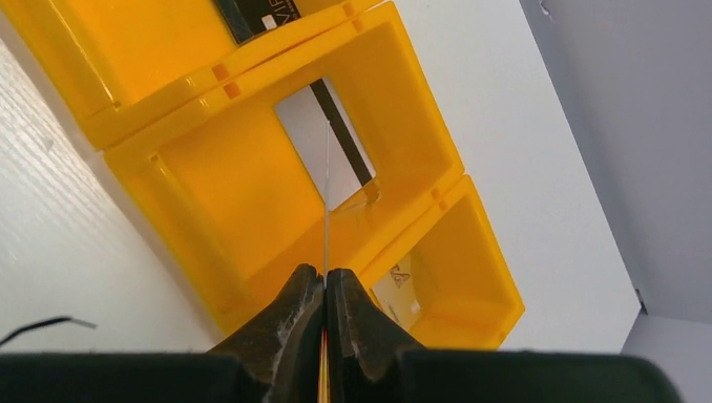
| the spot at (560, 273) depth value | 52.5 cm |
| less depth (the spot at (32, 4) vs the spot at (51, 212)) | The spot at (32, 4) |
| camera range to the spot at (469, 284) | 35.0 cm |
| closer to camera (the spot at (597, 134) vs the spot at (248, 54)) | The spot at (248, 54) |
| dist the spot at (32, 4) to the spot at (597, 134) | 57.3 cm |
